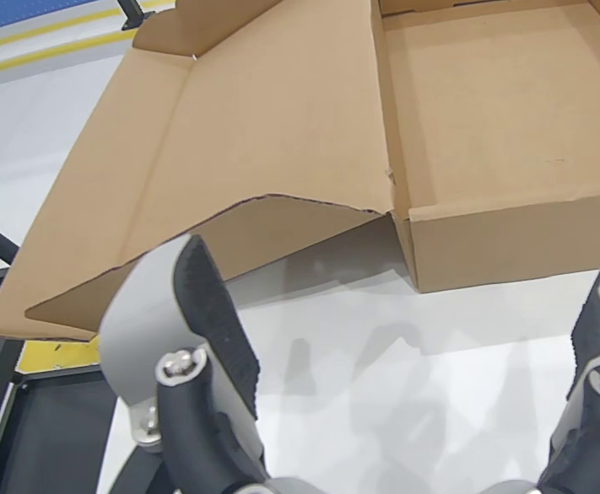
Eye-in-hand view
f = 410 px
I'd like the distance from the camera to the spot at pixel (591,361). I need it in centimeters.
From the viewpoint of this photo, the spot at pixel (591,361) is 8.3 cm away.
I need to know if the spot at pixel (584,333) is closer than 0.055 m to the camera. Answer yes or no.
No
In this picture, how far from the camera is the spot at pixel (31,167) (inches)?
The spot at pixel (31,167) sits 57.7 in from the camera.
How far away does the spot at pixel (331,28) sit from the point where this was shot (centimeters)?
Seen from the camera, the spot at pixel (331,28) lies at a depth of 30.1 cm.
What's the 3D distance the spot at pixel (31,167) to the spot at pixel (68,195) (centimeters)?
The 3D distance between the spot at pixel (31,167) and the spot at pixel (68,195) comes to 133.6 cm.
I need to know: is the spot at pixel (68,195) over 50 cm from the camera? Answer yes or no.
No
